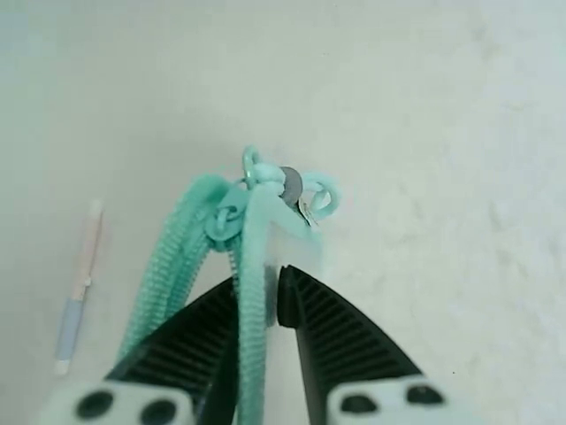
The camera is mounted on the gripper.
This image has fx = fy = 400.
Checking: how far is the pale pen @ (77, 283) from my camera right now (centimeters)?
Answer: approx. 31.4 centimeters
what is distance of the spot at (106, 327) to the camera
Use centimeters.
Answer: approx. 30.7 centimeters
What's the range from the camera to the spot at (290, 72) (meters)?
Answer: approx. 0.294 meters
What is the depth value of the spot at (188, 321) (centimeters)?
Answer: approx. 10.5 centimeters
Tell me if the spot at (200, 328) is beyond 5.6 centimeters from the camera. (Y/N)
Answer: Y
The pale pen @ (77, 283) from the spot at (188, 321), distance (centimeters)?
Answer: approx. 25.4 centimeters
